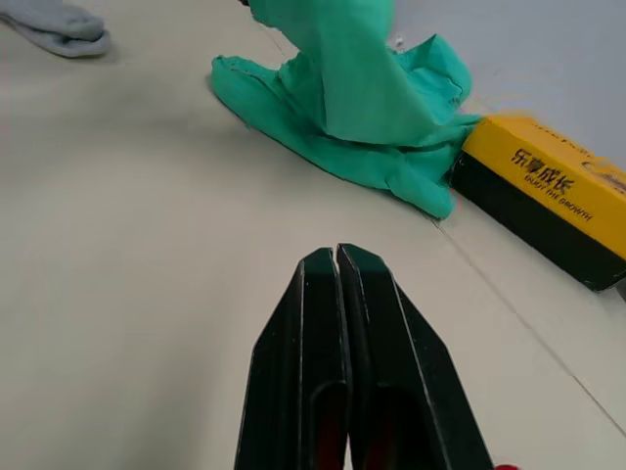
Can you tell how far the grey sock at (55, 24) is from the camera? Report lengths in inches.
14.6 inches.
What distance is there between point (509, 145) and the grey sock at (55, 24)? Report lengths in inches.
18.1 inches.
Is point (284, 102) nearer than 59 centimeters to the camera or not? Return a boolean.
True
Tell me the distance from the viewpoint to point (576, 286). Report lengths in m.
0.368 meters.
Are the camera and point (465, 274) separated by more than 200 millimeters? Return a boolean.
True
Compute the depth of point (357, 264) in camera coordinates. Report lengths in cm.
7.9 centimeters.
